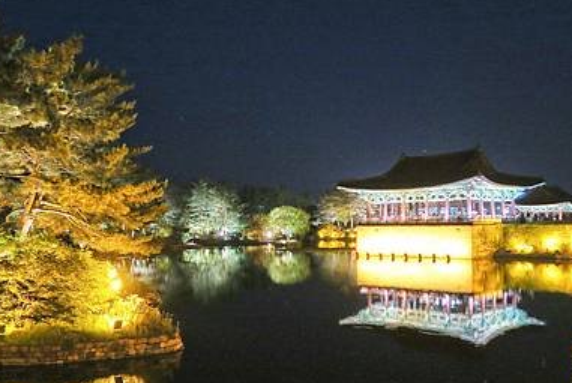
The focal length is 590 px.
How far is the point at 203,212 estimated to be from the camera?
206 ft

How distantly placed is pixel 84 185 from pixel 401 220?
105 feet

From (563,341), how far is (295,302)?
9482 mm

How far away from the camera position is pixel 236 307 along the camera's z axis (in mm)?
20452

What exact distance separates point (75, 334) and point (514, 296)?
1676cm

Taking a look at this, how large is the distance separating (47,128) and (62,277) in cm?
366

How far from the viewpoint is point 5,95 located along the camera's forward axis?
1296 cm

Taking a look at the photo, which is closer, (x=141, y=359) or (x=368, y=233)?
(x=141, y=359)

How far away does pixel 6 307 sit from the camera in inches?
480

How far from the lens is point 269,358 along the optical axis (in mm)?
13229

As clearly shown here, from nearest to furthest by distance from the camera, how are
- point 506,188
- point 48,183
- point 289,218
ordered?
point 48,183, point 506,188, point 289,218

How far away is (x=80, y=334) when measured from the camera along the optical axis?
12.3 meters

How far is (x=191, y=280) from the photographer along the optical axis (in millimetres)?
28747

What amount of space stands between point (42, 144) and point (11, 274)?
9.80 feet

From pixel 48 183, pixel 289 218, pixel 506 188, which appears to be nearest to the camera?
pixel 48 183

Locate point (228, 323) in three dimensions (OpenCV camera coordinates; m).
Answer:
(-1.72, 3.98, 17.41)

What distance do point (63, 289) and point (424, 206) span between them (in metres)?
34.5

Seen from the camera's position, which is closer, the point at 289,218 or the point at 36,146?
the point at 36,146

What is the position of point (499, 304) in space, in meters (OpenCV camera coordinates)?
(7.51, 3.99, 20.81)

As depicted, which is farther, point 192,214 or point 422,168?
point 192,214

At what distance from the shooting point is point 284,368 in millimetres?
12328

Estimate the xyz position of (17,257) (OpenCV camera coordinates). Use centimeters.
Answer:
(-593, 146, 1265)

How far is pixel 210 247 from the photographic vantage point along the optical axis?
58092mm
